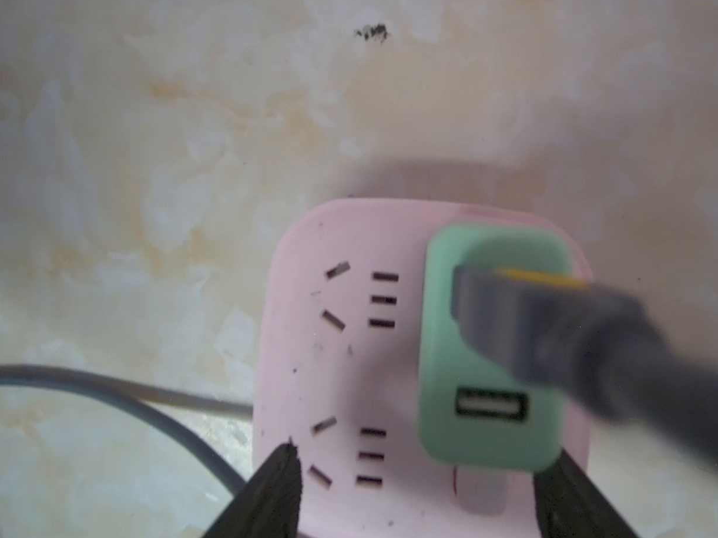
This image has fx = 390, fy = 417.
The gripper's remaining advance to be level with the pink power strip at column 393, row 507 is 0.5 cm.
